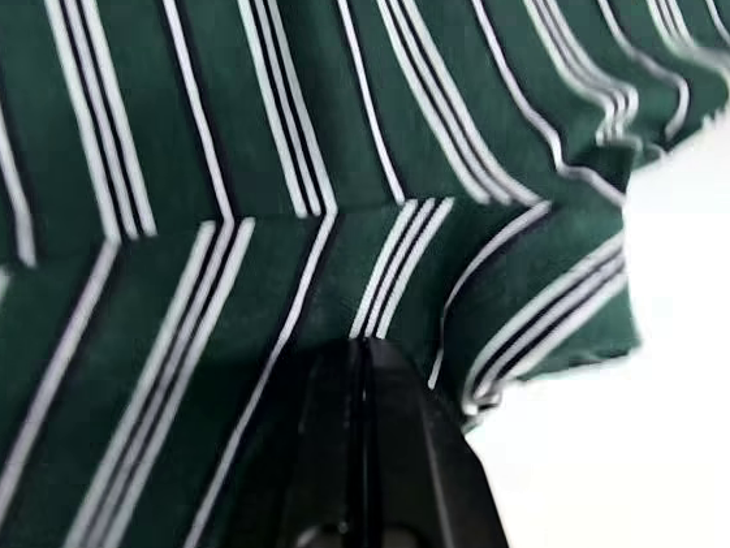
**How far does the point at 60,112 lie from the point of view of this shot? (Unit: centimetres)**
That's 9.1 centimetres.

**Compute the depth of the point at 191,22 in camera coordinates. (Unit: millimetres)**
Looks like 95 millimetres.

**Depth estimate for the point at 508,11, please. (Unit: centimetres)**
Maybe 12.5 centimetres.

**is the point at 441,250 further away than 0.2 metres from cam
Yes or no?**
No

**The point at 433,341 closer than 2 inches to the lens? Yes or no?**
No

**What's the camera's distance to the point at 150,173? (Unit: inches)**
The camera is 3.6 inches from the point at 150,173.

